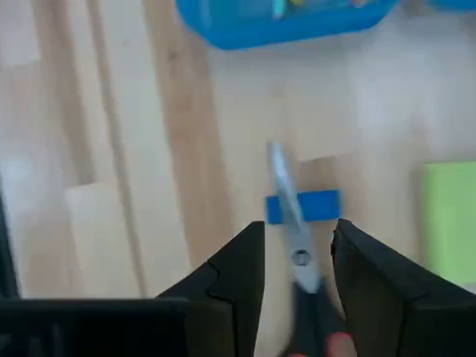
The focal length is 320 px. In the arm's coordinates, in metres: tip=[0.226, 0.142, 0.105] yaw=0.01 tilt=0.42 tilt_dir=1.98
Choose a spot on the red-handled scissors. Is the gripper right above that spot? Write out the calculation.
Red-handled scissors: at (295, 252)
Going straight down, the gripper lands at: (312, 211)
Gap right in the image: about -0.012 m
Gap up in the image: about -0.027 m
Image right, in the arm's axes = (cos(yaw), sin(yaw)) = (cos(0.01), sin(0.01)) = (1.000, 0.010)
Image up, in the arm's axes = (-sin(yaw), cos(yaw)) = (-0.010, 1.000)
Move = gap right * image right + gap up * image up = -0.012 * (1.000, 0.010) + (-0.027) * (-0.010, 1.000) = (-0.012, -0.027) m
Target = tip + move = (0.226, 0.142) + (-0.012, -0.027) = (0.214, 0.115) m
Distance to move = sqrt((-0.012)^2 + (-0.027)^2) = 0.030 m
Lined up (within 0.02 m)? 0.030 >= 0.02, so no
